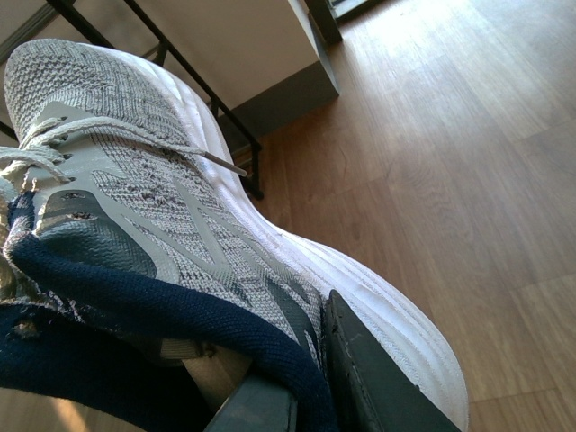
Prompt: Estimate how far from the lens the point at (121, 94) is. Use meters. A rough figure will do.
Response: 0.15 meters

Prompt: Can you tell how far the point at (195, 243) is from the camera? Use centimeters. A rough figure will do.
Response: 8 centimeters

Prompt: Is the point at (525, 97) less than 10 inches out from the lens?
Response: no

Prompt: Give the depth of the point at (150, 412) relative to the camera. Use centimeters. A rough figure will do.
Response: 10 centimeters

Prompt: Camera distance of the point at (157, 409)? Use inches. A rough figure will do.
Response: 4 inches

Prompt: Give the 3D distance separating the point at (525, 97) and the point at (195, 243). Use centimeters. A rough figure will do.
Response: 75 centimeters

